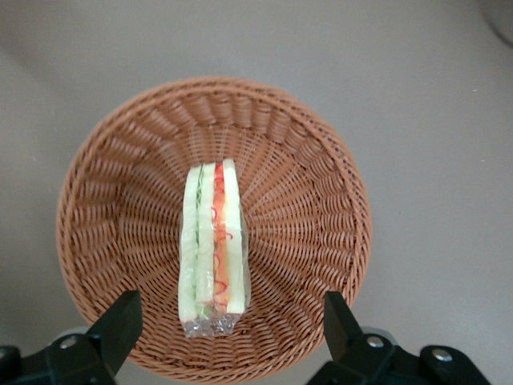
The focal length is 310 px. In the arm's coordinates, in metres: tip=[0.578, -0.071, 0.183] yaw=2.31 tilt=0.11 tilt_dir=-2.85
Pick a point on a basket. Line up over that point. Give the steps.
Basket: at (313, 168)
Going straight down, the gripper lands at: (237, 258)
Offset right in the image ≈ 0.077 m
Offset up in the image ≈ 0.068 m
Image right, in the arm's axes = (cos(yaw), sin(yaw)) = (cos(2.31), sin(2.31)) = (-0.674, 0.739)
Image up, in the arm's axes = (-sin(yaw), cos(yaw)) = (-0.739, -0.674)
Move = offset right × image right + offset up × image up = 0.077 × (-0.674, 0.739) + 0.068 × (-0.739, -0.674) = (-0.102, 0.011) m
Goal = tip + move = (0.578, -0.071) + (-0.102, 0.011) = (0.476, -0.060) m
Distance to move = √((-0.102)² + 0.011²) = 0.103 m
Lined up to begin with (within 0.02 m)? 0.103 ≥ 0.02, so no
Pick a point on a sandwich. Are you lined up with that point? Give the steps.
Sandwich: at (212, 249)
Going straight down, the gripper lands at: (237, 258)
Offset right in the image ≈ -0.019 m
Offset up in the image ≈ 0.006 m
Image right, in the arm's axes = (cos(yaw), sin(yaw)) = (cos(2.31), sin(2.31)) = (-0.674, 0.739)
Image up, in the arm's axes = (-sin(yaw), cos(yaw)) = (-0.739, -0.674)
Move = offset right × image right + offset up × image up = -0.019 × (-0.674, 0.739) + 0.006 × (-0.739, -0.674) = (0.008, -0.018) m
Goal = tip + move = (0.578, -0.071) + (0.008, -0.018) = (0.586, -0.089) m
Distance to move = √(0.008² + (-0.018)²) = 0.01970 m
Lined up (within 0.02 m)? 0.01970 < 0.02, so yes
